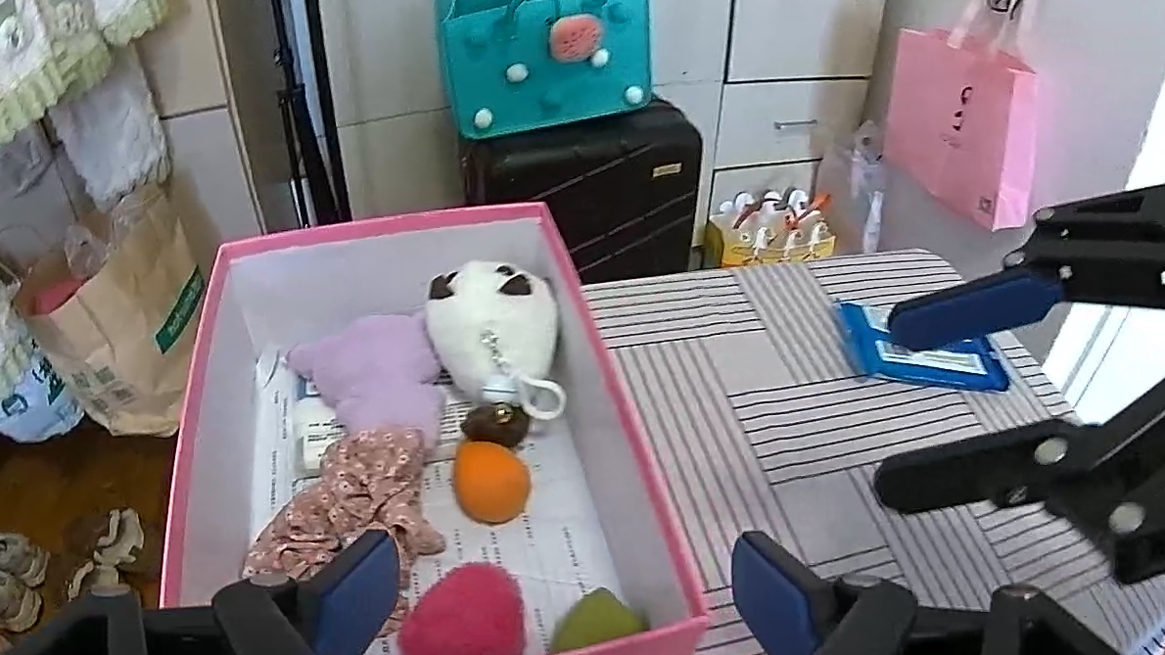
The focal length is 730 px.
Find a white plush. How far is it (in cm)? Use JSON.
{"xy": [475, 310], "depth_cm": 40.0}
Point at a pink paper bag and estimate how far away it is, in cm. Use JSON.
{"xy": [964, 99], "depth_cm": 97.4}
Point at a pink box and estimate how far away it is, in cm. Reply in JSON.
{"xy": [279, 289], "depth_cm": 43.2}
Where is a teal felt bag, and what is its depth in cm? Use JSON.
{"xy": [535, 50], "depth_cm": 91.9}
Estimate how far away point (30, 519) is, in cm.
109.6
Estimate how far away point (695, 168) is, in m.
1.089
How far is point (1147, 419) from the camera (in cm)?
12.0
